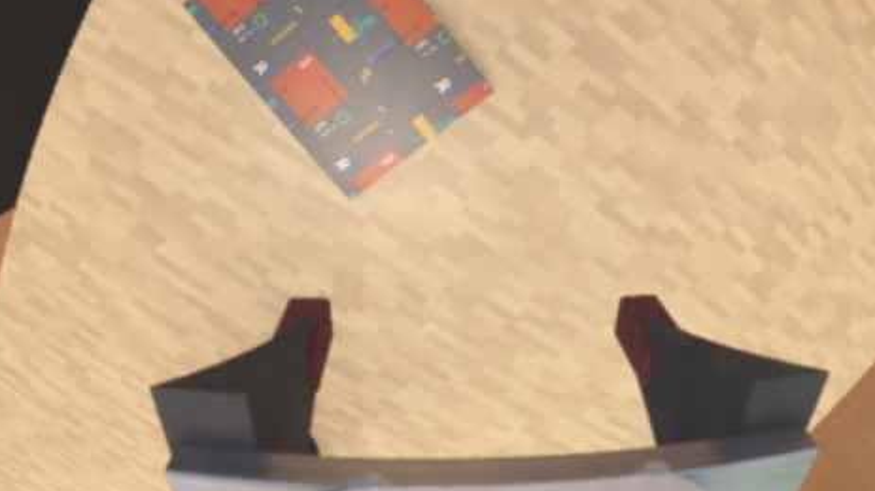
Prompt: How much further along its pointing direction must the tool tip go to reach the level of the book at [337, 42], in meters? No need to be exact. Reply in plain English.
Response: Projected onto the approach axis, the distance from the fingertips to the book at [337, 42] comes to 0.25 m.

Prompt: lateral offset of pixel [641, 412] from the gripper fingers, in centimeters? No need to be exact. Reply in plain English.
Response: Relative to the jaws, the side-to-side position of pixel [641, 412] is 17 cm to the right.

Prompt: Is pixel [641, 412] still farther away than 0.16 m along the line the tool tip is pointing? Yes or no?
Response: Yes.

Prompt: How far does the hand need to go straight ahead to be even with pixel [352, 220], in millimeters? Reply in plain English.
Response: The forward distance from the fingertips along the gripper's axis to pixel [352, 220] is 263 mm.

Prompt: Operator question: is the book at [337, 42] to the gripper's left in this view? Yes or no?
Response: Yes.

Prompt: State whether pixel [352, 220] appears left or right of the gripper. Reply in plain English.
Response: Relative to the end effector, pixel [352, 220] falls on the left.

